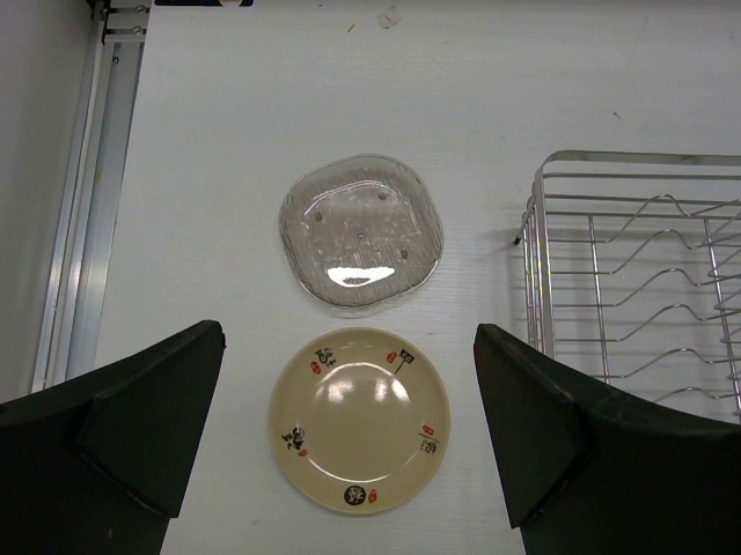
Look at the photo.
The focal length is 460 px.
### Before the grasp: does the cream plate @ (x=359, y=405) fit within a 30 centimeters grip aperture? Write 1 for yes and 0 for no.
1

### Looking at this photo, what's the depth of the dish rack?
about 43.9 centimeters

